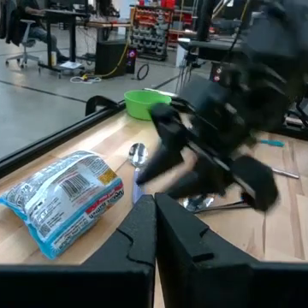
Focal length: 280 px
Prompt: will need to grip the food packet @ 67,209, how wide is it
(Unit: cm) Roughly is fine.
Response: approx. 12 centimetres

